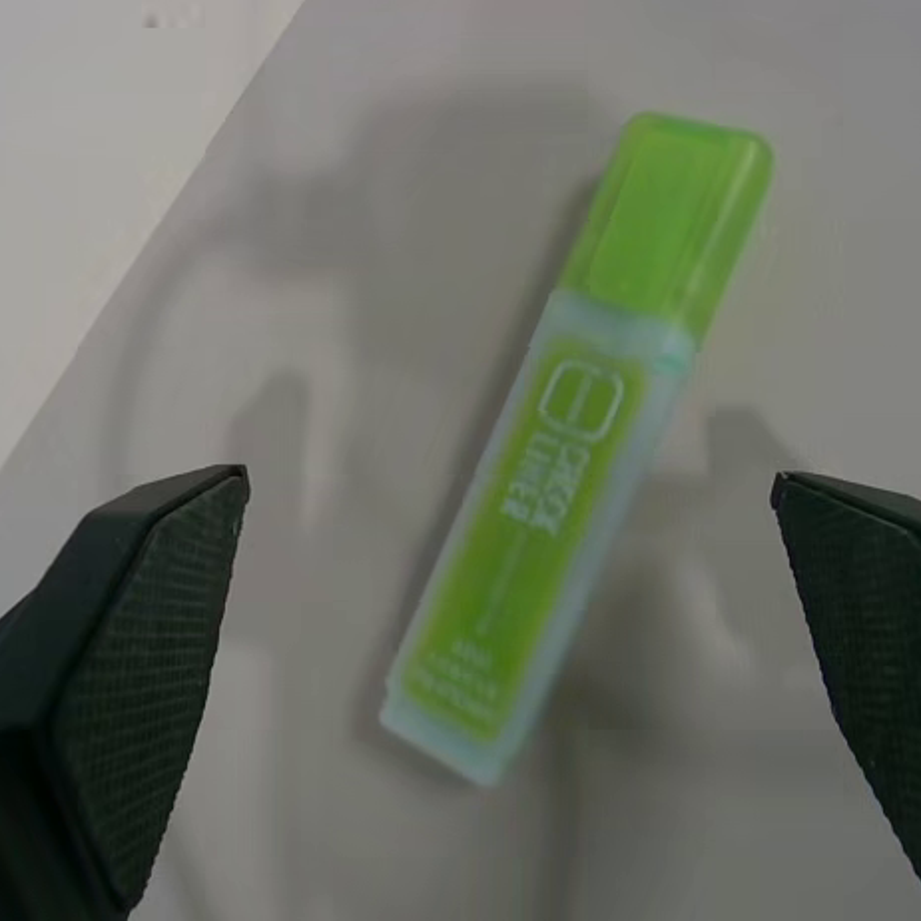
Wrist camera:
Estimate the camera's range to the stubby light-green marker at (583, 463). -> 0.12 m.
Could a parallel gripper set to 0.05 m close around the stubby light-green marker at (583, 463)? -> Yes.
